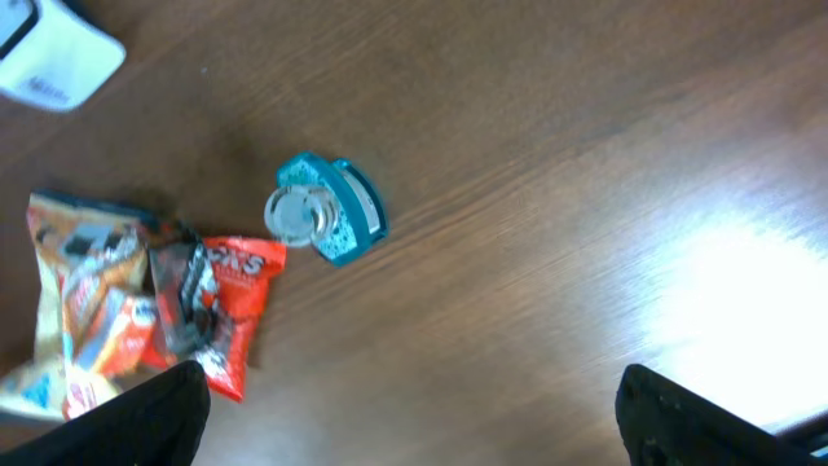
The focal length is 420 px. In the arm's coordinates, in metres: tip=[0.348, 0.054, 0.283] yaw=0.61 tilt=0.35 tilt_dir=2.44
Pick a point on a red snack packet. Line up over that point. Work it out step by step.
Red snack packet: pixel (246, 259)
Going straight down, the gripper lands at: (441, 239)
Offset right in the image ≈ -0.175 m
Offset up in the image ≈ -0.018 m
Image right, in the arm's axes = (cos(yaw), sin(yaw)) = (cos(0.61), sin(0.61)) = (0.820, 0.573)
Image up, in the arm's axes = (-sin(yaw), cos(yaw)) = (-0.573, 0.820)
Move = offset right * image right + offset up * image up = -0.175 * (0.820, 0.573) + (-0.018) * (-0.573, 0.820) = (-0.133, -0.115) m
New position = tip + move = (0.348, 0.054) + (-0.133, -0.115) = (0.215, -0.061) m
Distance to move = sqrt((-0.133)^2 + (-0.115)^2) = 0.176 m
Lined up before the move (within 0.02 m)? 0.176 >= 0.02, so no
